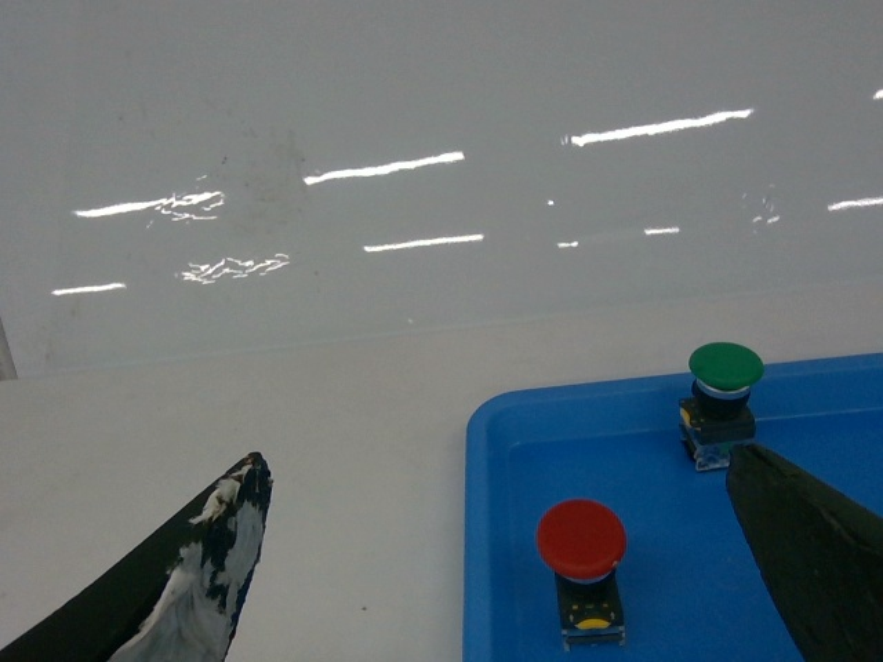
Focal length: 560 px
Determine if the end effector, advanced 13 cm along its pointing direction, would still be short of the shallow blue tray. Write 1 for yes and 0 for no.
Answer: 1
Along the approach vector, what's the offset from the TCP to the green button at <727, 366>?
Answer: 18 cm
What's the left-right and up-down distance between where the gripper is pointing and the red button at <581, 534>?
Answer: 5 cm to the right, then 12 cm down
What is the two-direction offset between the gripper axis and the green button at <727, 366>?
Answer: 15 cm to the right, then 10 cm down
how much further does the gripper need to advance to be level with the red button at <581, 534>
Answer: 9 cm
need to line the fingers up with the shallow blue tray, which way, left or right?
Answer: right
